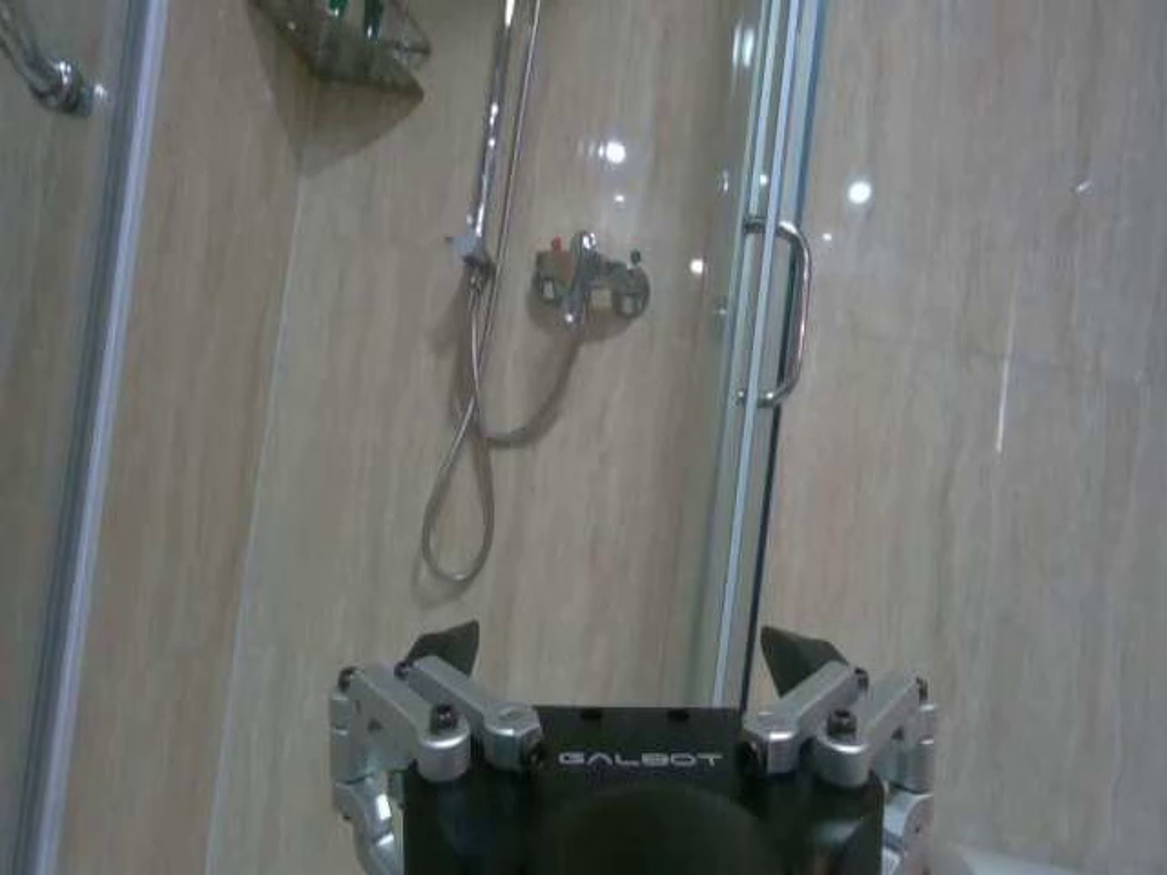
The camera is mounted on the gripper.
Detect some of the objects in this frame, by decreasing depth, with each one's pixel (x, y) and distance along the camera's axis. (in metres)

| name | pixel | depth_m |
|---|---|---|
| silver shower hose | [480, 281] | 1.044 |
| chrome shower rail | [484, 254] | 0.998 |
| glass shower door | [970, 491] | 0.997 |
| chrome shower faucet | [569, 279] | 0.995 |

